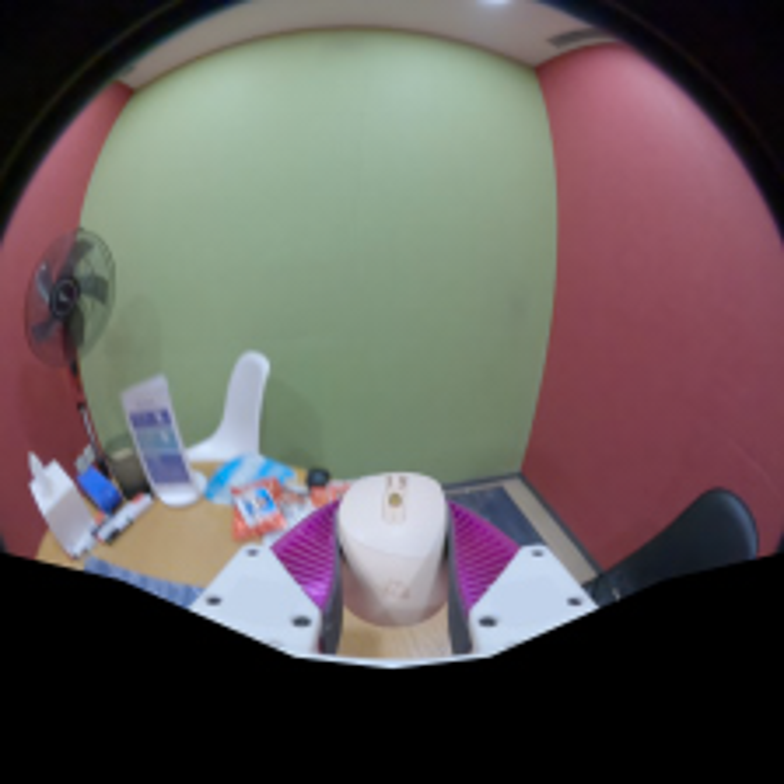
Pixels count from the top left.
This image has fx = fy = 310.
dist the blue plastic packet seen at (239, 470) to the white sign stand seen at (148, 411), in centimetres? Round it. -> About 21 cm.
